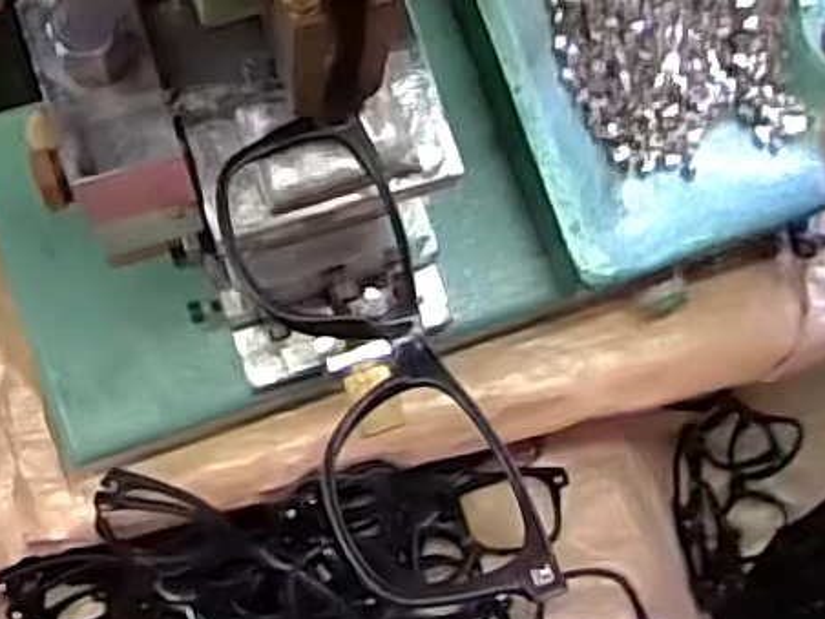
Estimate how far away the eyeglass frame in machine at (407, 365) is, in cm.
25.8
